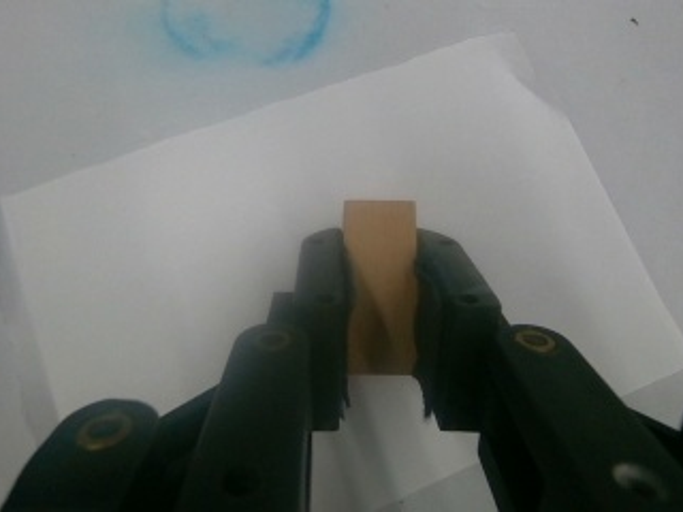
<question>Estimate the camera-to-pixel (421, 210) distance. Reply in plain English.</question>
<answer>It's about 120 millimetres away.</answer>
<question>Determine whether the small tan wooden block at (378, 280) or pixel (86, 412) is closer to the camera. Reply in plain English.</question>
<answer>The closer one is pixel (86, 412).</answer>
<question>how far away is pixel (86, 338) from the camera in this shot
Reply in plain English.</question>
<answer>About 109 millimetres.</answer>
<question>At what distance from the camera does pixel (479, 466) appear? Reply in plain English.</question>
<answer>Somewhere near 107 millimetres.</answer>
